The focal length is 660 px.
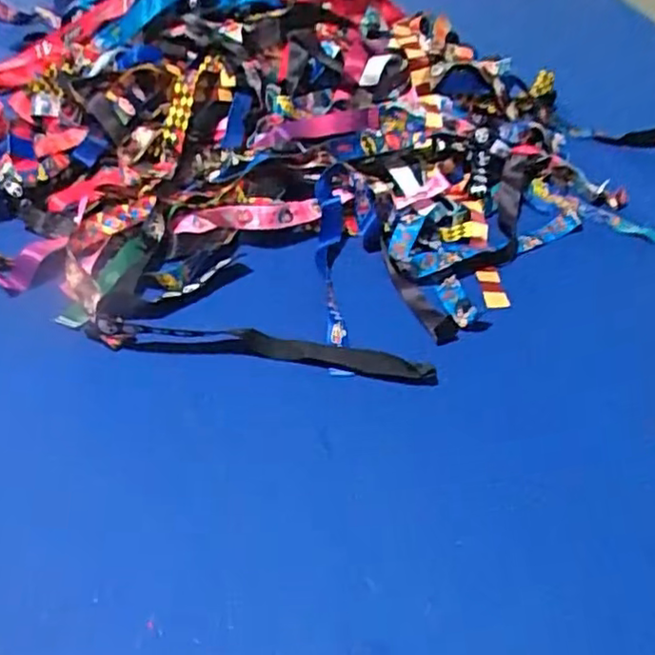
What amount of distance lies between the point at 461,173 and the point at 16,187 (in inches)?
16.62

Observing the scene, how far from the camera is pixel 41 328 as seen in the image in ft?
1.608

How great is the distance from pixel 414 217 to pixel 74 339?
0.319 m

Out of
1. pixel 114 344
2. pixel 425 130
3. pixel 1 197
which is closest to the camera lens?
pixel 114 344

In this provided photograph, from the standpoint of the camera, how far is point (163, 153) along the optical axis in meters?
0.641

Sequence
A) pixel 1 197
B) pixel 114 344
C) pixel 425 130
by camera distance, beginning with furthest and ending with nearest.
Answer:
pixel 425 130 → pixel 1 197 → pixel 114 344

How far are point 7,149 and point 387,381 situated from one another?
433 mm

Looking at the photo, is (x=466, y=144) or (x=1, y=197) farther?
(x=466, y=144)

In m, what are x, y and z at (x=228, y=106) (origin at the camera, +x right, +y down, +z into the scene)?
(-0.101, -0.223, 0.682)

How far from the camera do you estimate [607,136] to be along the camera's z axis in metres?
0.808

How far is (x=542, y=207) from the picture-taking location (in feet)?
2.296

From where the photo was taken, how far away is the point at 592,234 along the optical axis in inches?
26.61

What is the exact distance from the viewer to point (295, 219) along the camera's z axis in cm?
59.9

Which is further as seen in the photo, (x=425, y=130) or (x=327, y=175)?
(x=425, y=130)

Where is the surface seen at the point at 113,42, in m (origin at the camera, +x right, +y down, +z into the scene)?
(-0.223, -0.294, 0.694)

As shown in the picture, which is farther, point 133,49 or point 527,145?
point 527,145

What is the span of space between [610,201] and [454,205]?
0.176 m

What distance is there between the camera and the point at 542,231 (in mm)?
665

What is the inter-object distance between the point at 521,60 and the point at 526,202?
81.6cm

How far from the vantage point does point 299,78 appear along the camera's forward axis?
694 mm

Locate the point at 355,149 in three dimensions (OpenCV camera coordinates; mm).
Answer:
(26, -174, 672)

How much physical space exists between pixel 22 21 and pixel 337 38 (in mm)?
429

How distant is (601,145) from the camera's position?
798 mm
